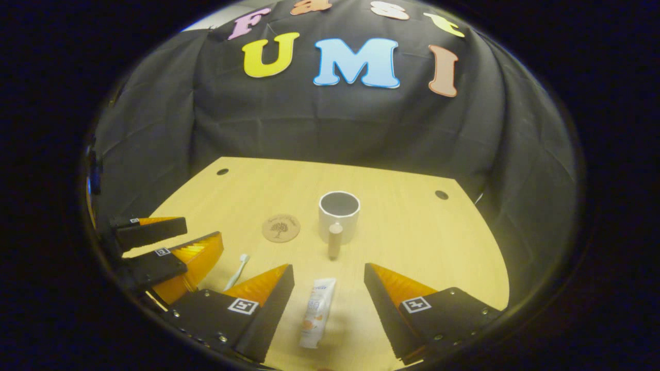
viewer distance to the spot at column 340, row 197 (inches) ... 13.3
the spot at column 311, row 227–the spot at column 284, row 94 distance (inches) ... 24.9
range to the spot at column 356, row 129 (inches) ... 24.1
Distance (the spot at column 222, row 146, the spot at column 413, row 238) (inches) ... 40.2
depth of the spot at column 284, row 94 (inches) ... 23.1
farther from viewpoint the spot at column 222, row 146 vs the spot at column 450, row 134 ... spot at column 222, row 146
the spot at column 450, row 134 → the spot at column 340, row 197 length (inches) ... 23.1
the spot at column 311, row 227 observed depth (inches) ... 14.6
